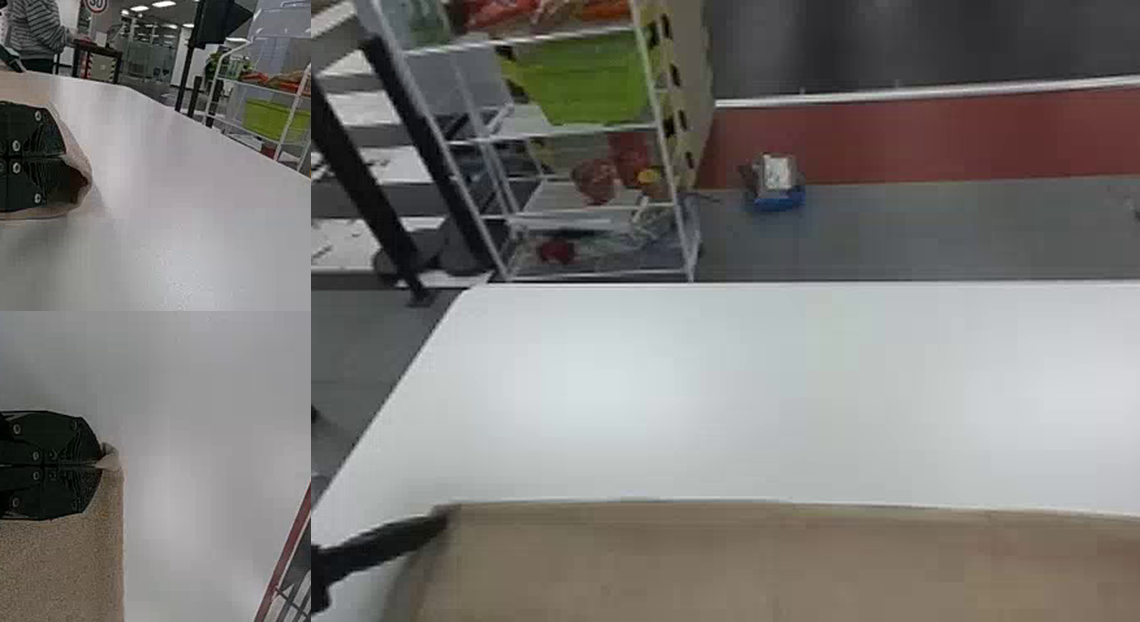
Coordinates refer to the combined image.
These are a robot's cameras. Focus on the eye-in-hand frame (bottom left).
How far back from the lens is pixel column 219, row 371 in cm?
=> 24.5 cm
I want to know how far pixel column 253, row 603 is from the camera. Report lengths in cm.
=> 58.9 cm
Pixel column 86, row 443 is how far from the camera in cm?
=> 18.7 cm
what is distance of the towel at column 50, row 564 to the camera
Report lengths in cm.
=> 22.2 cm
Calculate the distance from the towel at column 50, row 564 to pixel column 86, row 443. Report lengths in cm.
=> 10.0 cm
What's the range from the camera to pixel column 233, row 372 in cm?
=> 25.4 cm
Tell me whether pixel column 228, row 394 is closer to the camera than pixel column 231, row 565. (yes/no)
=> Yes
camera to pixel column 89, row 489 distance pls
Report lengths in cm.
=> 19.4 cm
